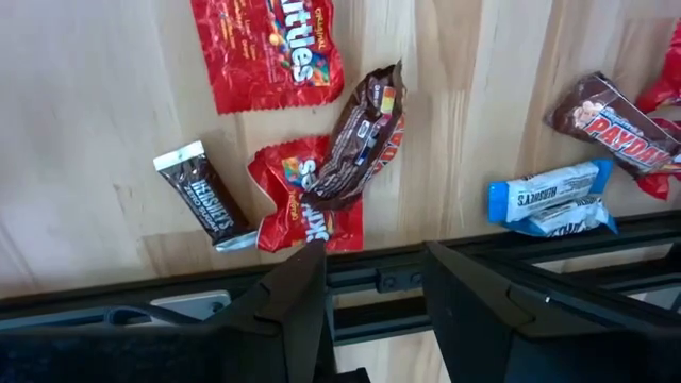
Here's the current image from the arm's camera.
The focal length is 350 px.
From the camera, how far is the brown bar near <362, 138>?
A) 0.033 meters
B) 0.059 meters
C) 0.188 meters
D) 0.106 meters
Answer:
C
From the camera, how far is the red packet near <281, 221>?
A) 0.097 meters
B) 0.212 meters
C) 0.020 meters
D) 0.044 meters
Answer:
B
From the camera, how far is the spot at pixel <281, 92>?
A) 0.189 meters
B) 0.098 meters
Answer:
A
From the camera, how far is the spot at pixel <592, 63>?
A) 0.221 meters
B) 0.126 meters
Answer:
A
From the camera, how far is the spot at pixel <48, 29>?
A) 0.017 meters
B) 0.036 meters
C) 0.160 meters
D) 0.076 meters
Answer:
C
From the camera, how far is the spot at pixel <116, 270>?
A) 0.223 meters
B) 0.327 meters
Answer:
A
